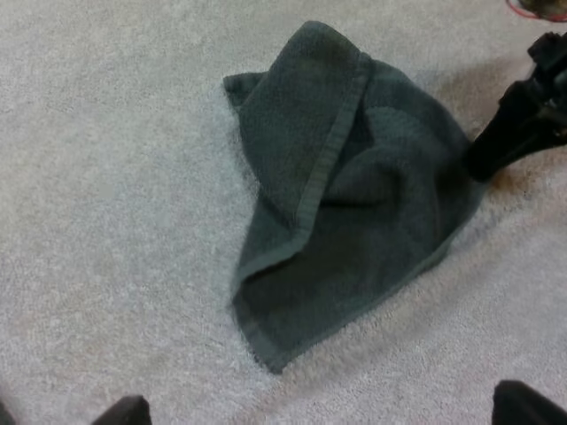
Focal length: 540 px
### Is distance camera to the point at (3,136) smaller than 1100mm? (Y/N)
Y

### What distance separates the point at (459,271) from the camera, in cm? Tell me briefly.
In this image, the depth of the point at (459,271) is roughly 40.4cm.

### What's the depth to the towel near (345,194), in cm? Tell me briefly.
The camera is separated from the towel near (345,194) by 41.0cm.

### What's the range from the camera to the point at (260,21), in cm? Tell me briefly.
The point at (260,21) is at a depth of 50.9cm.

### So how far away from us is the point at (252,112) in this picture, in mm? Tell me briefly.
Looking through the camera, the point at (252,112) is about 431mm away.

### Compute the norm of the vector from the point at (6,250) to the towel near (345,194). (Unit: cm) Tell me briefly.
As the crow flies, the point at (6,250) to the towel near (345,194) is 24.5cm.

